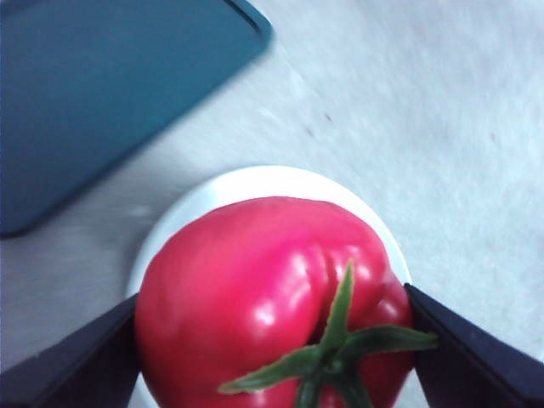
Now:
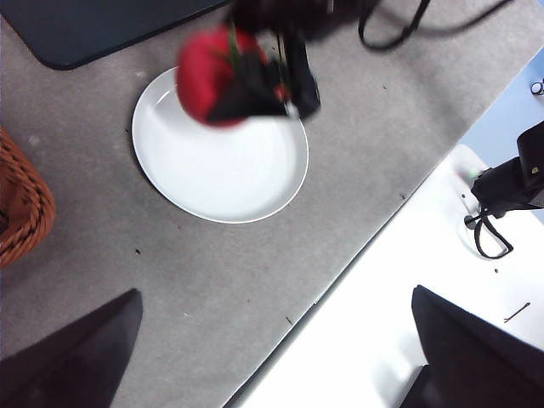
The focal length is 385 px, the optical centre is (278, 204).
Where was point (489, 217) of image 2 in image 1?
out of view
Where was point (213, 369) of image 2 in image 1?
out of view
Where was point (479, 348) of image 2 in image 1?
on the gripper
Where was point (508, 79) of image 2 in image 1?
out of view
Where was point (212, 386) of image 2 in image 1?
out of view
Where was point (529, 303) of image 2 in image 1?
out of view
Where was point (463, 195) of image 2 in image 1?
out of view
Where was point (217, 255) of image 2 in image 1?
out of view
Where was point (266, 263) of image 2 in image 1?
out of view
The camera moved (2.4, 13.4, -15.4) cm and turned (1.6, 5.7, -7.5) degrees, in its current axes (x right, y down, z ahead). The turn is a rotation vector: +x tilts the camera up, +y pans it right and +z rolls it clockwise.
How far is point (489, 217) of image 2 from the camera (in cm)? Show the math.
Match in image 1: out of view, so can't triangulate
Depth by eye: about 53.3 cm
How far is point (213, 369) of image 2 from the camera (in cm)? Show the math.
Match in image 1: out of view, so can't triangulate
Depth by eye: about 34.4 cm
